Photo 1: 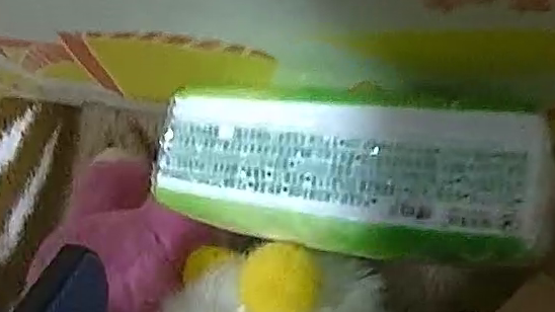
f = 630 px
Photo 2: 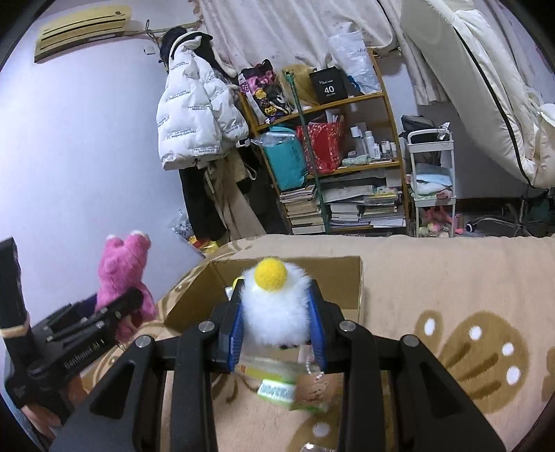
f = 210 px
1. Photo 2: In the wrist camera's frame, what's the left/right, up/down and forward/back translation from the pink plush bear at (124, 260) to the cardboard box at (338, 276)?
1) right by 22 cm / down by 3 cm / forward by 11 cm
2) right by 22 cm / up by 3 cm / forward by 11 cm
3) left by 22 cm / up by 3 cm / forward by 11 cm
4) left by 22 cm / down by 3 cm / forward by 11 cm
1
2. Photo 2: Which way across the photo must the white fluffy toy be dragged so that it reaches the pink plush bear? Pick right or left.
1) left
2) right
1
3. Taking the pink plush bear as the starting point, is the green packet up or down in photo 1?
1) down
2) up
2
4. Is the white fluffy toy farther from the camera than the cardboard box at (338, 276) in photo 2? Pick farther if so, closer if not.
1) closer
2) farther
1
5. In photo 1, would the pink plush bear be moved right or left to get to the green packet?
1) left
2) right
2
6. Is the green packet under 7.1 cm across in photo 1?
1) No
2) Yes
2
